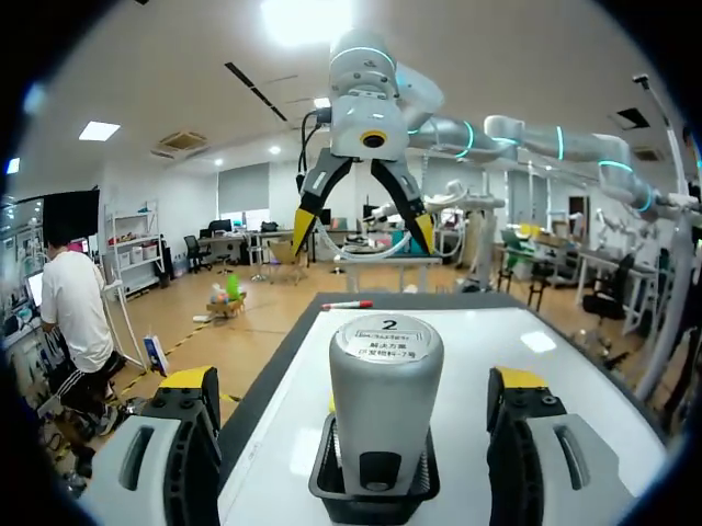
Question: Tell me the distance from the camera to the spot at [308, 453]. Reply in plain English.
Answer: 0.20 meters, roughly.

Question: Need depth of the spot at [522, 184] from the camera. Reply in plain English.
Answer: 3.81 meters.

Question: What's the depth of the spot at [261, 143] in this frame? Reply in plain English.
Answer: Roughly 3.63 meters from the viewpoint.

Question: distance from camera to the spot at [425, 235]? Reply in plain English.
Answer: It's roughly 0.26 meters from the lens.

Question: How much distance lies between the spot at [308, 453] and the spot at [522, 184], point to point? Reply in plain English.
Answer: Close to 5.53 meters.

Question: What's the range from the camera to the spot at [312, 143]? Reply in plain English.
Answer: It's 3.91 meters away.

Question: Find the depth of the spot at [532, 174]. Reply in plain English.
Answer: Maybe 3.58 meters.

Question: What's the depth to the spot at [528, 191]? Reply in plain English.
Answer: Close to 3.76 meters.

